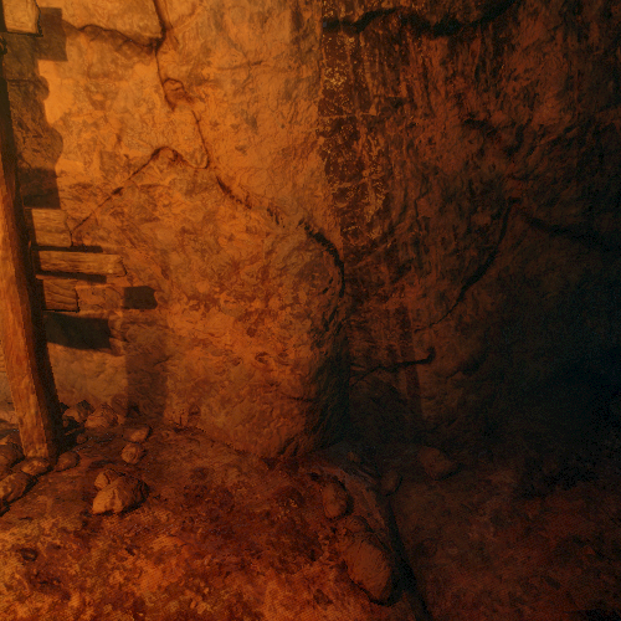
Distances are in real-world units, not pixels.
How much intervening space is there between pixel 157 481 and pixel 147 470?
166 mm

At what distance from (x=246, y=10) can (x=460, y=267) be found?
2.48m

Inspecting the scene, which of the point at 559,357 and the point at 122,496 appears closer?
the point at 122,496

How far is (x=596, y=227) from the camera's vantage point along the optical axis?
3.74 m

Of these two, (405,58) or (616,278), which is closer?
(405,58)

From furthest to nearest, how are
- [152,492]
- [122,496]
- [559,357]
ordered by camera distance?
[559,357] > [152,492] > [122,496]

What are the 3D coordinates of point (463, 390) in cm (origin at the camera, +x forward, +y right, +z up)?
(344, 133, -71)

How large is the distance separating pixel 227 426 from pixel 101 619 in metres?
1.60

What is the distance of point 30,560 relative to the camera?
2.31 m

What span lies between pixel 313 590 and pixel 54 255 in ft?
9.54

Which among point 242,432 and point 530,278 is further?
point 530,278

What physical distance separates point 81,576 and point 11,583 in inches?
14.5

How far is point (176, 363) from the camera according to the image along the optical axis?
3.66 meters

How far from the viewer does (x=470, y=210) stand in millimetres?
3411

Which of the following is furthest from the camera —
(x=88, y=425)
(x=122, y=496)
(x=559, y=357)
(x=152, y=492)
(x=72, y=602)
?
(x=559, y=357)

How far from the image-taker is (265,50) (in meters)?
2.90

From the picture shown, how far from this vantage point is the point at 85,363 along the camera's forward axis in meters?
3.79

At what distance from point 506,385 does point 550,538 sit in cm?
137

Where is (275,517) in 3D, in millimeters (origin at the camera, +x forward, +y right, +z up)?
(2868, -267, -1559)

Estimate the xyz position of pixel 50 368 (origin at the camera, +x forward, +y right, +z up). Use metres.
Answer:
(3.05, -2.05, -0.46)

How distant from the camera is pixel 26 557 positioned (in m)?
2.33

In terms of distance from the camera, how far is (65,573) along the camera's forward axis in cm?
228

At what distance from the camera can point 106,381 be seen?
12.5ft
